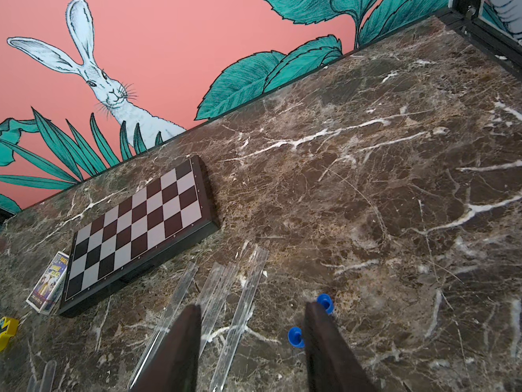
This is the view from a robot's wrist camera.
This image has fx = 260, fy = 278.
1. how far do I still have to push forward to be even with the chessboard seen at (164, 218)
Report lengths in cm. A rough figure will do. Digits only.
28
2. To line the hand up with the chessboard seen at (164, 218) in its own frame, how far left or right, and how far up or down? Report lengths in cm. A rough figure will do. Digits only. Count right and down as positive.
-14, 18
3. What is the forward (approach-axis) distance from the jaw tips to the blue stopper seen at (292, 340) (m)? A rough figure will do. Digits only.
0.10
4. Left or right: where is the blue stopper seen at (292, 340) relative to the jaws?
right
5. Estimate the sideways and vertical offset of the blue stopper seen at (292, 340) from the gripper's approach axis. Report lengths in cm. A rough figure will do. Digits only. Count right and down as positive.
4, 18
